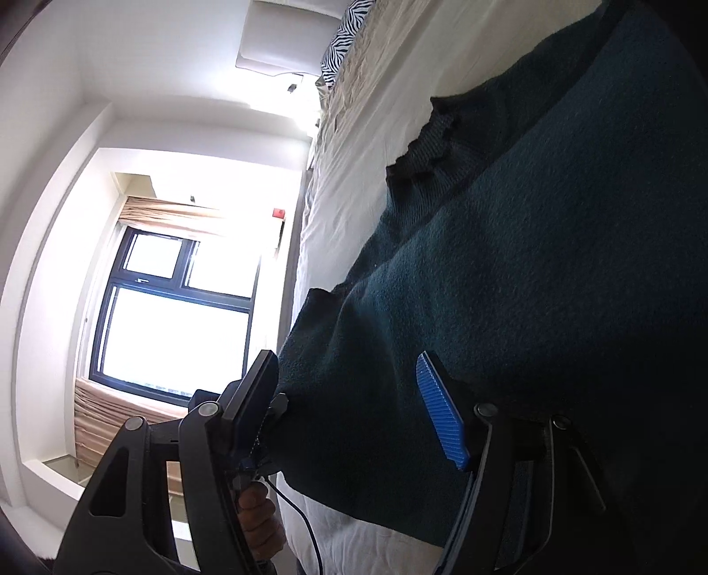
(1) Depth estimate for the surface at (163, 134), please. Give it in feet. A rough figure will do.
Solution: 5
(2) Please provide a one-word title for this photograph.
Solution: Sweater
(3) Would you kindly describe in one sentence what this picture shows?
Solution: A dark teal sweater lies on a bed with pale bedding, with black gripper jaws in the foreground, a hand holding another device, and a bright window with peach-toned curtains in the background.
(4) Distance of the surface at (550, 299) relative to the surface at (166, 396), in feet? A rough figure will do.
Solution: 9
(5) camera to the surface at (202, 131) distance pls
Give it in feet. A rough figure will do.
Solution: 5
(6) how far is the sweater at (531, 274) from the surface at (163, 134) in real life
Give it in feet. A rough figure will do.
Solution: 8
